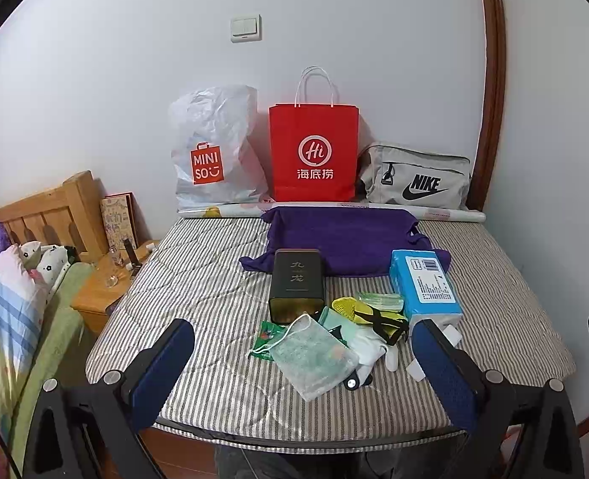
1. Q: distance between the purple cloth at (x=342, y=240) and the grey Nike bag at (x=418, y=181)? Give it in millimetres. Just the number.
293
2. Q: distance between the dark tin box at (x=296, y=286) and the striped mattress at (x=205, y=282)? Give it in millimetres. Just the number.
204
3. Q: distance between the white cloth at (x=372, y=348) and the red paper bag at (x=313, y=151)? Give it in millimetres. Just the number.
510
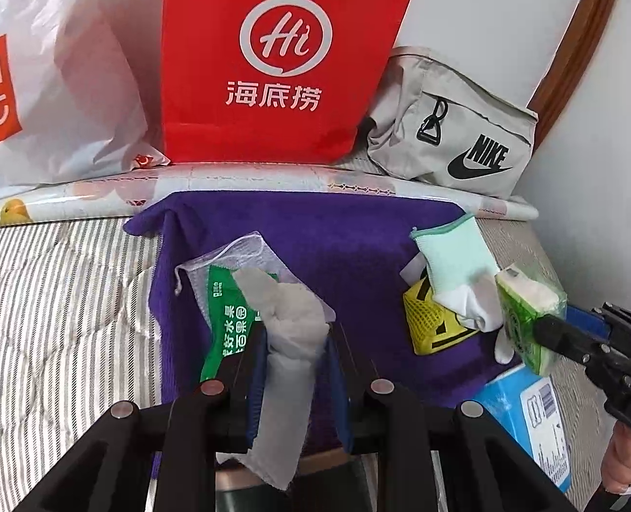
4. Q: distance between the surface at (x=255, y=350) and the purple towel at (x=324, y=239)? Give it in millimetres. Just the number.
200
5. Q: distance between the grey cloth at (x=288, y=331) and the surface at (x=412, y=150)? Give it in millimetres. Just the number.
320
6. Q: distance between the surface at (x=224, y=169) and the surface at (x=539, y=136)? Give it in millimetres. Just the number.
699
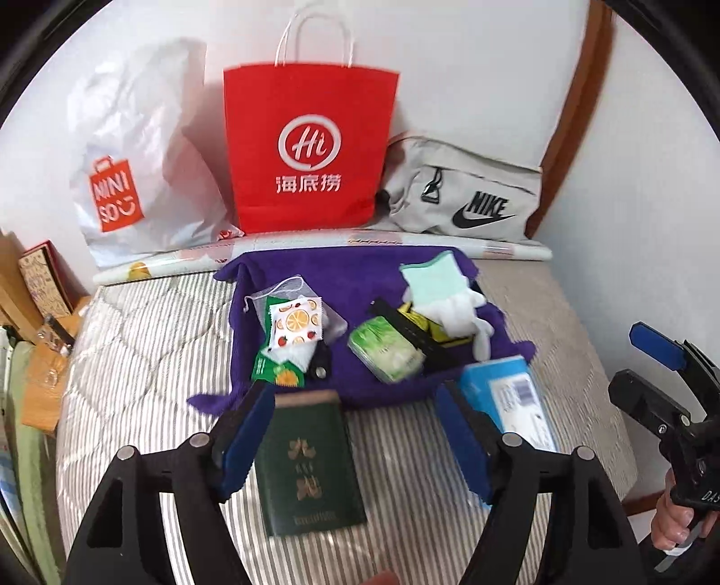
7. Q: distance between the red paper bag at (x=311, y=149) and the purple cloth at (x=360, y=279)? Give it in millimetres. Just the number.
201
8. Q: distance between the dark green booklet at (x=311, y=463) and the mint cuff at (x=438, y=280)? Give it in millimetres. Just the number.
247
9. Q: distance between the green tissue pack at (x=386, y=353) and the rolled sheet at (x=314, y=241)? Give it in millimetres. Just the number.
192
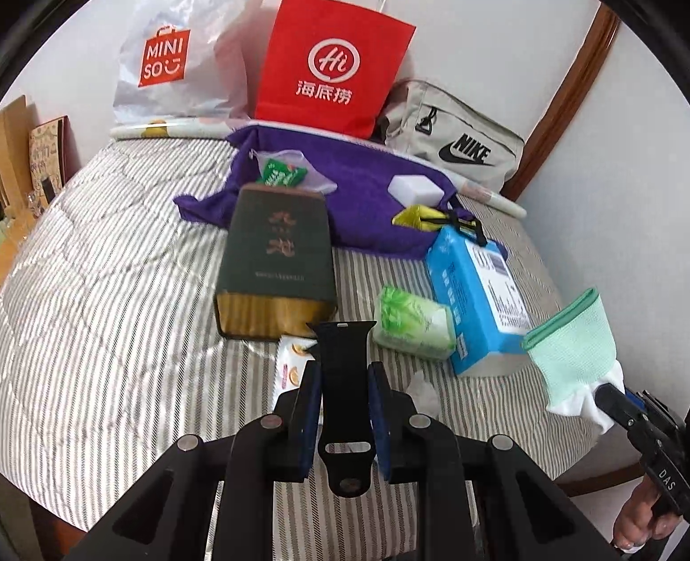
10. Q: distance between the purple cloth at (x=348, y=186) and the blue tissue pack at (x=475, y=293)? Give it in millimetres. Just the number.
231
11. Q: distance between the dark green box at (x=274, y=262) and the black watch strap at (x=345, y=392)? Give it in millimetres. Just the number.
96
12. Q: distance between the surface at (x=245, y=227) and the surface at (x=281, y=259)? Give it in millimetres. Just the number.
40
